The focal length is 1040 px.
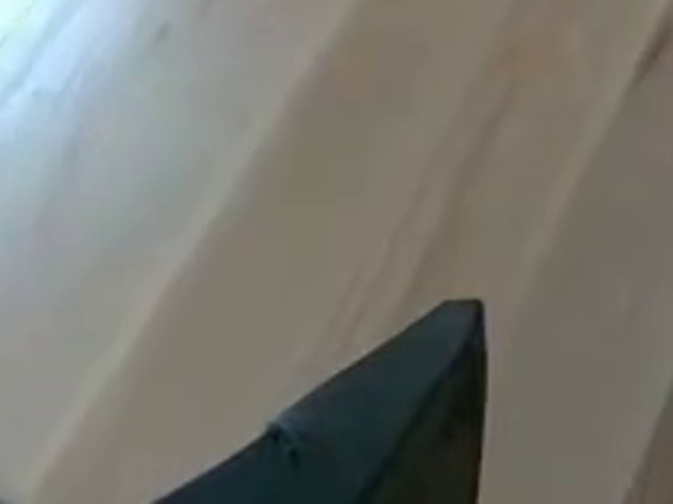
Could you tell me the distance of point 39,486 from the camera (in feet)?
0.914

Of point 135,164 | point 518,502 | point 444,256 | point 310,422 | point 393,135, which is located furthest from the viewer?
point 135,164

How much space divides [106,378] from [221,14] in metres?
0.115

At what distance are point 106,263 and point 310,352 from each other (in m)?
0.067

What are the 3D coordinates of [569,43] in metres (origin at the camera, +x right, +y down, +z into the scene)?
(0.065, -0.058, 0.281)

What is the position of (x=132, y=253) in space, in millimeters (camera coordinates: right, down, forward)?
(-52, 0, 300)

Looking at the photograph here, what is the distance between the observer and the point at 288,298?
277 mm

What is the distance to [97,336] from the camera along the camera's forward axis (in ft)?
0.959

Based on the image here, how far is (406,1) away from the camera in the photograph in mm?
307

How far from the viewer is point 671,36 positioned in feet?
0.889

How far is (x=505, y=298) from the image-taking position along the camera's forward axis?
0.256 m

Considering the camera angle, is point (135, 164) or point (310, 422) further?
point (135, 164)

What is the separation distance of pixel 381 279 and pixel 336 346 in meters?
0.020

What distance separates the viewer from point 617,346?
0.788 ft

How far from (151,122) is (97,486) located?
104 mm

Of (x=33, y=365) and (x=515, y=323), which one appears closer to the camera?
(x=515, y=323)

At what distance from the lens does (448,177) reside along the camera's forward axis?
27.6 cm

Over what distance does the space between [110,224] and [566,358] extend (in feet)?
0.442

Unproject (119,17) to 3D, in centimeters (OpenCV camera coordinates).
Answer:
(-6.5, -7.4, 34.2)

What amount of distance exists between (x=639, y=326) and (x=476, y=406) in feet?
0.500

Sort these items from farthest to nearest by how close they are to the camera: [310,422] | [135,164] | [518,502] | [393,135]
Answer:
[135,164] > [393,135] > [518,502] > [310,422]

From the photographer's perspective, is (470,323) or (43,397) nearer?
(470,323)

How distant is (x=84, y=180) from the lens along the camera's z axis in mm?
317
